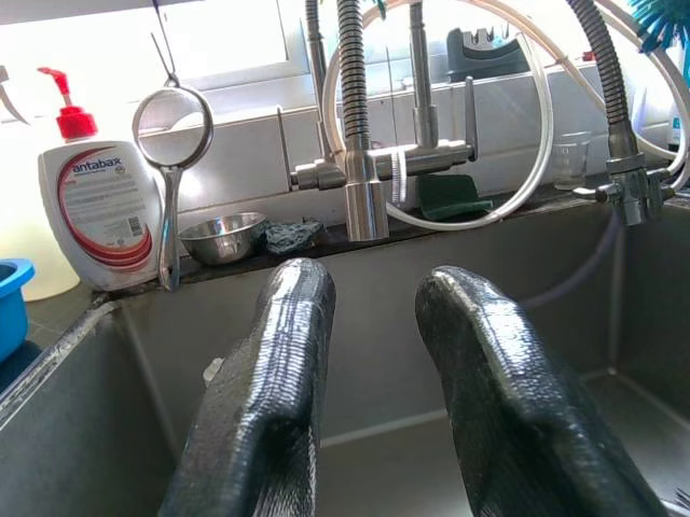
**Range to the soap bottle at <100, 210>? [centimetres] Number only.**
38.4

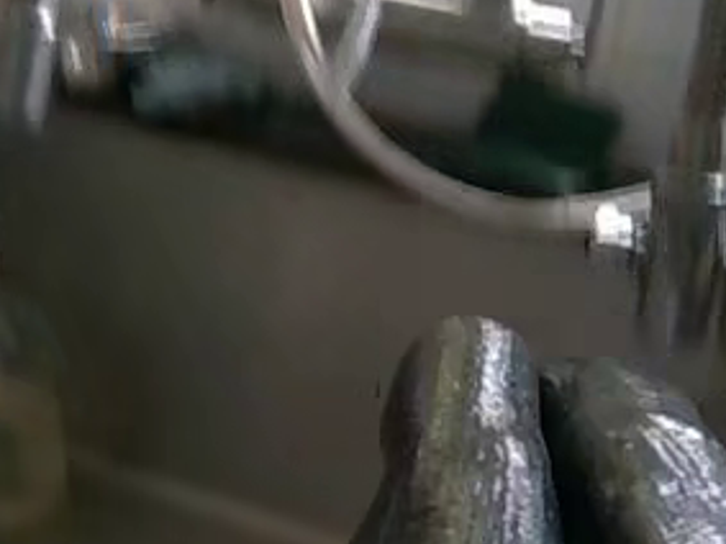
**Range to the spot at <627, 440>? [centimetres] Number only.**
7.1

